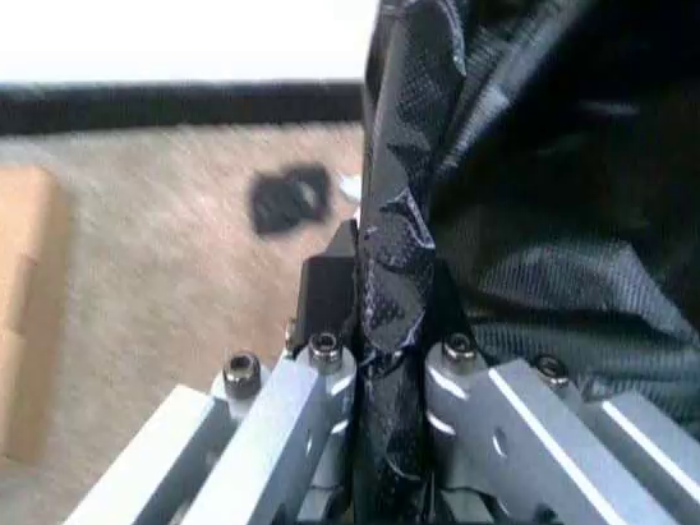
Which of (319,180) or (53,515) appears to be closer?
(53,515)

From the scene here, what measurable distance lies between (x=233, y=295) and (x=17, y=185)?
212 millimetres

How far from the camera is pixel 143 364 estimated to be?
1.247 feet

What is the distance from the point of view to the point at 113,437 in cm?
36.3

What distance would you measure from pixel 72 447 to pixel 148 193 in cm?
19.7

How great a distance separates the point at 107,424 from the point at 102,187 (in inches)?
7.31

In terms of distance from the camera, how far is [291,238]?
0.448 m

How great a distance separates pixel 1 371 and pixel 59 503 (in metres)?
0.099

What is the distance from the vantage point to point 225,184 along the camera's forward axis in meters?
0.456

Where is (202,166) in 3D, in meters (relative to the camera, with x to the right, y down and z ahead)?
(-0.166, -0.081, 0.458)

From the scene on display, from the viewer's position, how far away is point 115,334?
0.385 meters

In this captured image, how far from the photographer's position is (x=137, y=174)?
17.25 inches

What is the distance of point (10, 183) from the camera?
0.368 m

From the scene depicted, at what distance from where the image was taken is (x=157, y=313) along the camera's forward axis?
1.301 ft

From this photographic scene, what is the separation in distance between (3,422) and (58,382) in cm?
4.7

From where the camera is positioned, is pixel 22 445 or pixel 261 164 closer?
pixel 22 445

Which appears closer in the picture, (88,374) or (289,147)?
(88,374)

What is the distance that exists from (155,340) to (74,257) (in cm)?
10.7

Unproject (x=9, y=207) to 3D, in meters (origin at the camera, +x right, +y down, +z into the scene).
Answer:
(-0.311, -0.038, 0.361)

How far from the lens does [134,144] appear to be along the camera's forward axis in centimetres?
44.7

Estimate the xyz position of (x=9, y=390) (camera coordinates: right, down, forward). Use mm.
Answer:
(-289, 81, 338)
